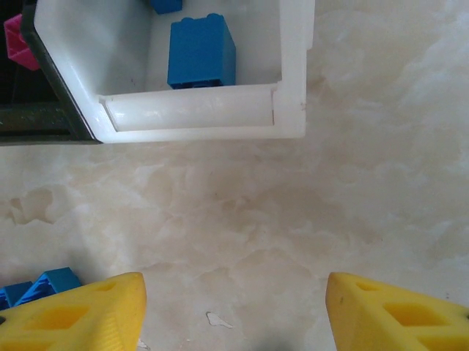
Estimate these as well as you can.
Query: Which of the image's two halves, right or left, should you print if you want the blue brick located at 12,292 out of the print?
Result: right
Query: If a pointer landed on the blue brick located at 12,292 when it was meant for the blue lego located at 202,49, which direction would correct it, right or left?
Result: right
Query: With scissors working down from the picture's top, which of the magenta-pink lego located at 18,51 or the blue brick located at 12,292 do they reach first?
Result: the magenta-pink lego
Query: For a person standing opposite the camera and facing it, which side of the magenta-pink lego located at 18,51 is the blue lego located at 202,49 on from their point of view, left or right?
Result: left
